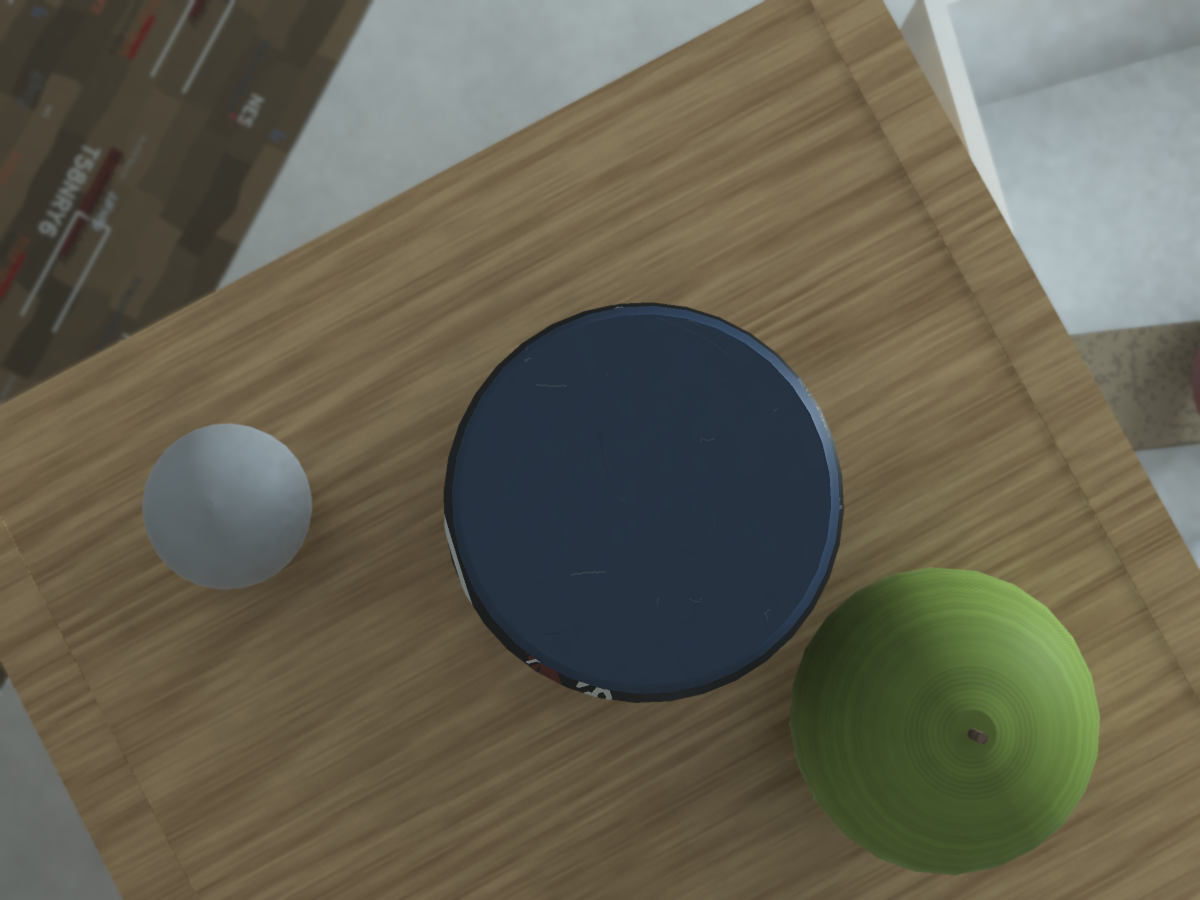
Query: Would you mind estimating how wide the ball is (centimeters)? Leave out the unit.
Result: 4.2
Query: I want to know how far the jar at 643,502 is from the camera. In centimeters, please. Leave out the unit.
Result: 34.5
